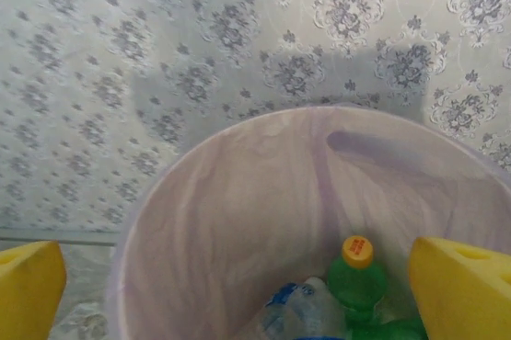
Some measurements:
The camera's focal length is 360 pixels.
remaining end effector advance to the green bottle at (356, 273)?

About 19.9 cm.

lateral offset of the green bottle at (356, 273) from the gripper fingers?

Right by 12.8 cm.

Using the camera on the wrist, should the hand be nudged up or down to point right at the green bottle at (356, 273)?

Down.

